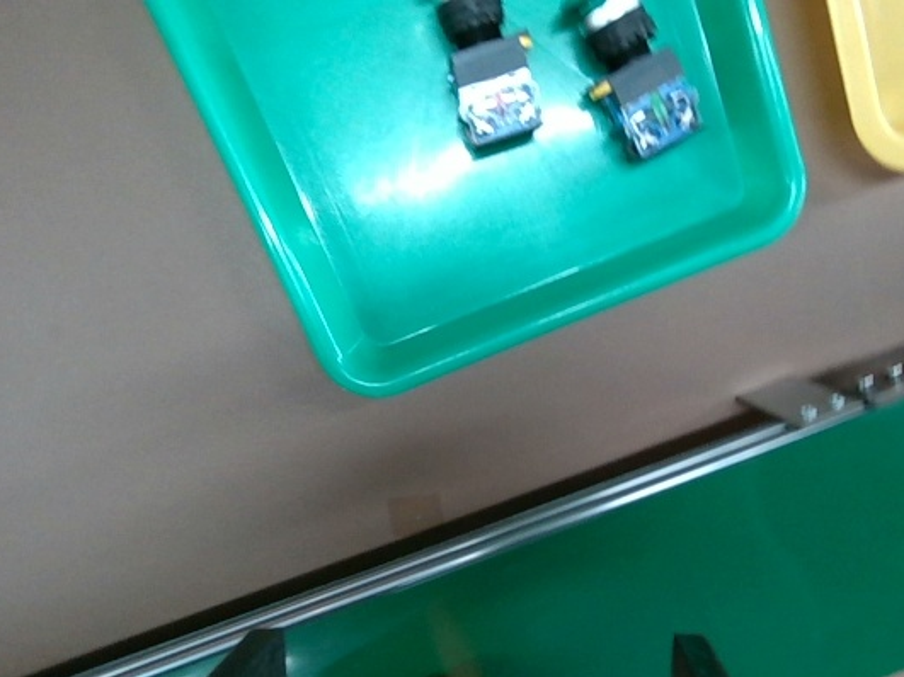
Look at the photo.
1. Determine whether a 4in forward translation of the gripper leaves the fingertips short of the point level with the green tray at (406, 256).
yep
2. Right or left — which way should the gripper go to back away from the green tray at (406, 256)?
right
